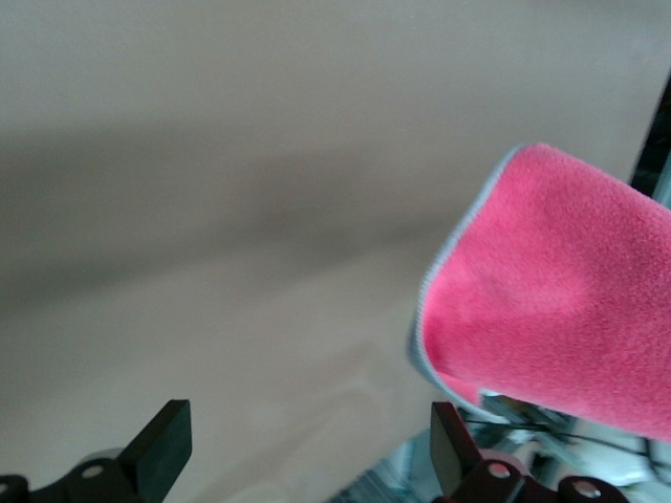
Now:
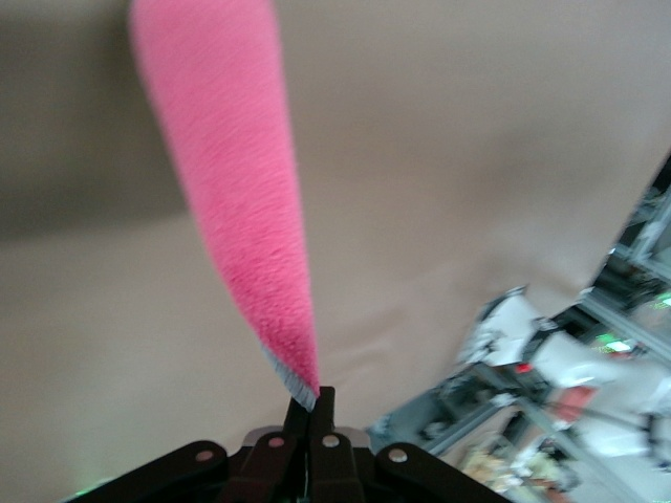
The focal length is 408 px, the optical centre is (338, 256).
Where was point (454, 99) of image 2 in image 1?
[379, 130]
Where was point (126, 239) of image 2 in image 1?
[46, 291]
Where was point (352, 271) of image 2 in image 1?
[305, 309]
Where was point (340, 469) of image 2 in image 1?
on the gripper
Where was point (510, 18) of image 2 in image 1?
[421, 52]
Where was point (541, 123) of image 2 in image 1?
[482, 146]
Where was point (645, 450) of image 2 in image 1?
[652, 473]
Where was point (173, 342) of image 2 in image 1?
[114, 394]
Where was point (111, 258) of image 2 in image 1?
[32, 311]
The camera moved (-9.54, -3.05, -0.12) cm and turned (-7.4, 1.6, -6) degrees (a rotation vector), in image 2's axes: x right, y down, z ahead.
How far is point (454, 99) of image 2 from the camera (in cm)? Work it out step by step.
Same point in image 1: (379, 130)
Lens distortion: small
Corrected for the turn = (379, 130) rotated by (7.4, -1.6, 6) degrees = (386, 75)
Disparity in x = 386 − 454 = -68 px
Pixels from centre = 386 − 338 = 48 px
Depth = (focal length × move right − pixels from centre × move ahead) ÷ disparity = (408 × (-9.54) − 48 × (-0.12)) ÷ (-68) = (-3892.32 − (-5.76)) ÷ (-68) = -3886.56 ÷ (-68) = 57.2 cm
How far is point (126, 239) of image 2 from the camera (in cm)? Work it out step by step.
Same point in image 1: (46, 291)
Lens distortion: small
Corrected for the turn = (46, 291) rotated by (7.4, -1.6, 6) degrees = (28, 206)
Disparity in x = 28 − 126 = -98 px
Pixels from centre = 28 − 338 = -310 px
Depth = (focal length × move right − pixels from centre × move ahead) ÷ disparity = (408 × (-9.54) − (-310) × (-0.12)) ÷ (-98) = (-3892.32 − 37.2) ÷ (-98) = -3929.52 ÷ (-98) = 40.1 cm
